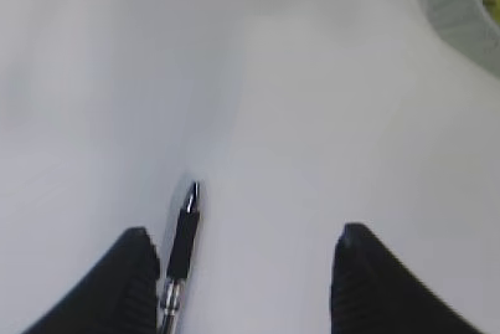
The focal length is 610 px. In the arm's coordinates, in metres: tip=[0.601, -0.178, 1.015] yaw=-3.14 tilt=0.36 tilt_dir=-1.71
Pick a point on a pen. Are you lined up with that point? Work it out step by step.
Pen: at (190, 210)
Spot straight below the gripper: (213, 132)
Error right in the image ≈ -0.014 m
Error up in the image ≈ -0.042 m
Image right, in the arm's axes = (cos(yaw), sin(yaw)) = (cos(-3.14), sin(-3.14)) = (-1.000, -0.002)
Image up, in the arm's axes = (-sin(yaw), cos(yaw)) = (0.002, -1.000)
Move = error right × image right + error up × image up = -0.014 × (-1.000, -0.002) + (-0.042) × (0.002, -1.000) = (0.014, 0.042) m
Goal = tip + move = (0.601, -0.178) + (0.014, 0.042) = (0.615, -0.136) m
Distance to move = √(0.014² + 0.042²) = 0.044 m
Lined up (within 0.02 m)? 0.044 ≥ 0.02, so no
